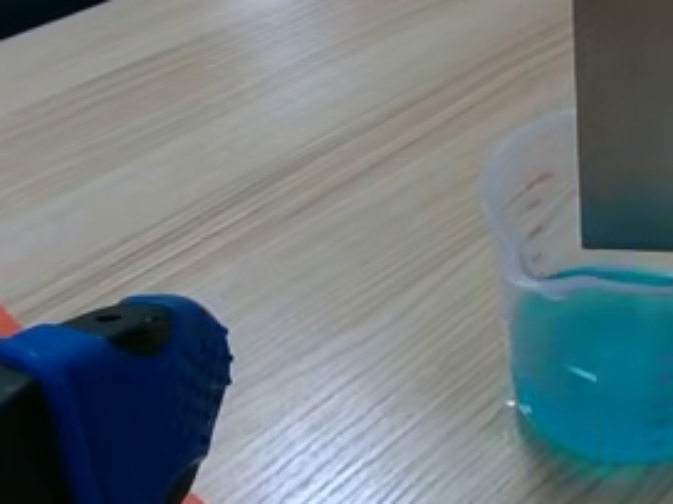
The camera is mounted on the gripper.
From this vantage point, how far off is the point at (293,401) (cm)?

33.8 centimeters

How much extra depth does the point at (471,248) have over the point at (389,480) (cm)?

8.4 centimeters

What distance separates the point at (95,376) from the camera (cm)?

9.2 centimeters

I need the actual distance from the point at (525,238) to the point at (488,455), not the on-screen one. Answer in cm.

7.2 centimeters

